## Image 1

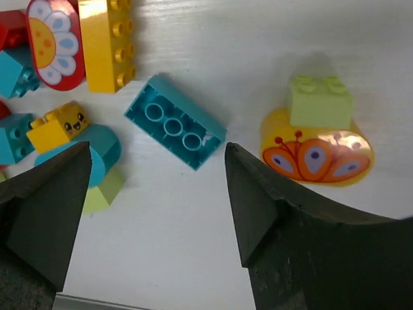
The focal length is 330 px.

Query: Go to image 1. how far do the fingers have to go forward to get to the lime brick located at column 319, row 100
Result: 3.9 cm
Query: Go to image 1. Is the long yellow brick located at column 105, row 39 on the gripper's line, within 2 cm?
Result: no
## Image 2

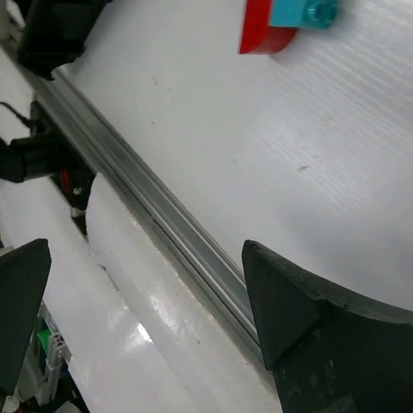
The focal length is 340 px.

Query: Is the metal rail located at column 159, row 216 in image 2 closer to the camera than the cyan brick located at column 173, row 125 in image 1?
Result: no
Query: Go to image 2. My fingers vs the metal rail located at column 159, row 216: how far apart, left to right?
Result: 0.7 cm right
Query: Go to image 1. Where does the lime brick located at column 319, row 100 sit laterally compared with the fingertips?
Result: 8.9 cm right
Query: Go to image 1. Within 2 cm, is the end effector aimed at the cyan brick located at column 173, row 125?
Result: no
